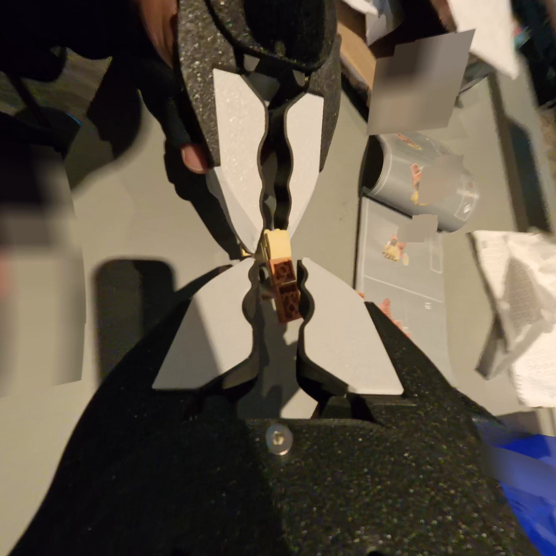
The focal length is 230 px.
Which sits further from the lens, the point at [10, 455] or the point at [441, 17]?
point at [441, 17]

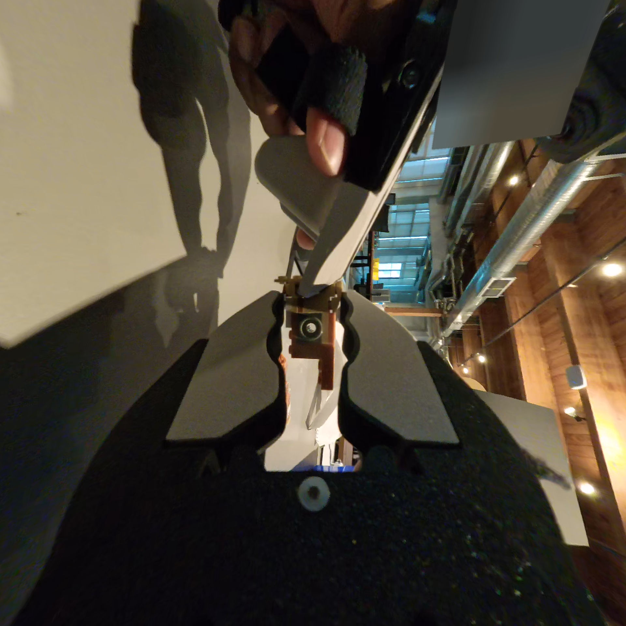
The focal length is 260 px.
Which sits further from the lens, the point at [609, 425] or the point at [373, 73]?
point at [609, 425]

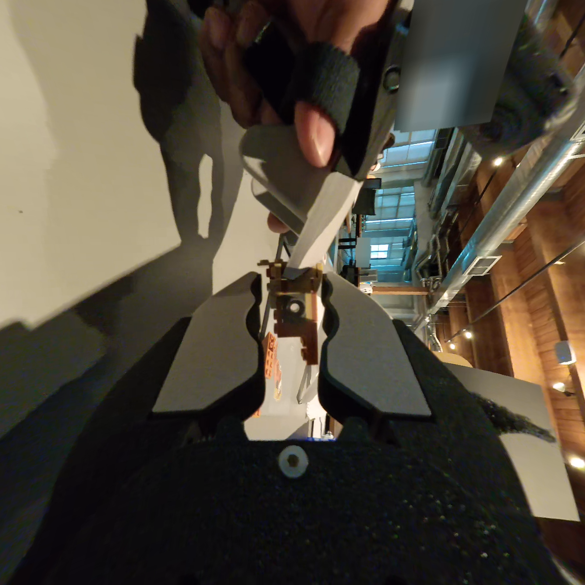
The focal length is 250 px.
Which sits further from the lens, the point at [152, 253] or the point at [174, 440]?
point at [152, 253]

